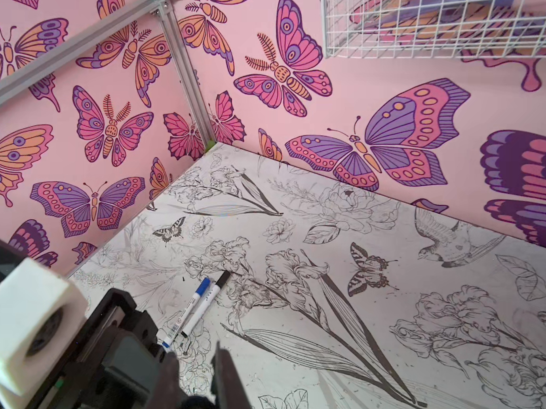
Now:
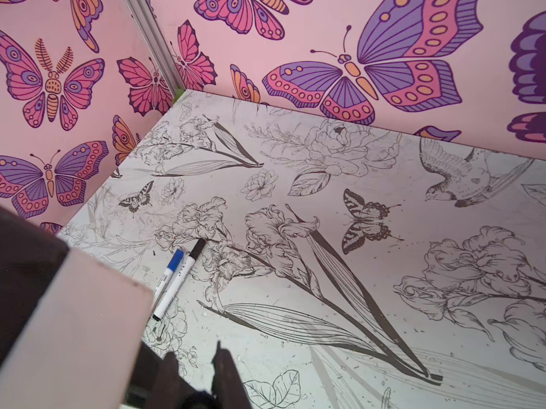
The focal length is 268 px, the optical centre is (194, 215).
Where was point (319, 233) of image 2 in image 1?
[328, 277]
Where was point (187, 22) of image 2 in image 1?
[225, 92]
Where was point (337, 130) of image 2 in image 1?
[347, 193]
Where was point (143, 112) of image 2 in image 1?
[178, 157]
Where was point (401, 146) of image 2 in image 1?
[399, 212]
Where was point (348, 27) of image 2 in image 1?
[358, 117]
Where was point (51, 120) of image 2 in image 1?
[105, 157]
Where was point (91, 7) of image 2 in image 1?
[150, 73]
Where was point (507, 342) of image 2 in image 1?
[479, 380]
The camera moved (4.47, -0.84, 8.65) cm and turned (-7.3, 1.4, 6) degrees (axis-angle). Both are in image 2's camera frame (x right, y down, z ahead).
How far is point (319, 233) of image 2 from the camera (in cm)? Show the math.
In image 1: (328, 277)
Lens distortion: small
Without the rotation = (328, 277) rotated by (7.3, -1.4, -6) degrees = (321, 228)
Shift in y = 228 - 233 = -5 px, too small to triangulate
Depth: about 37.6 cm
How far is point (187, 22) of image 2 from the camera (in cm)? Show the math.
In image 1: (225, 92)
Lens distortion: small, but non-square pixels can throw off triangulation
Depth: about 57.3 cm
